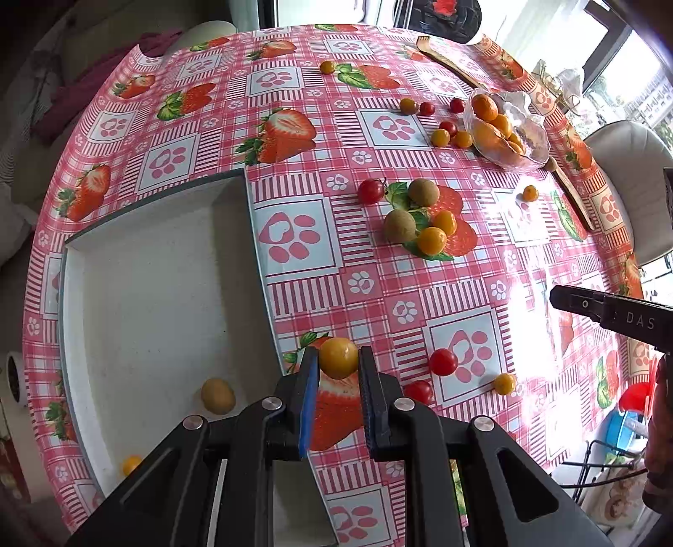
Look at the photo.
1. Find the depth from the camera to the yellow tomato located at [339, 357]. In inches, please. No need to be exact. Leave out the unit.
4
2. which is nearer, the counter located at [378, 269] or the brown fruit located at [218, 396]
brown fruit
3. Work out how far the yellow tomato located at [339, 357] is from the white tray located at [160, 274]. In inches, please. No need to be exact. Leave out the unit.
7
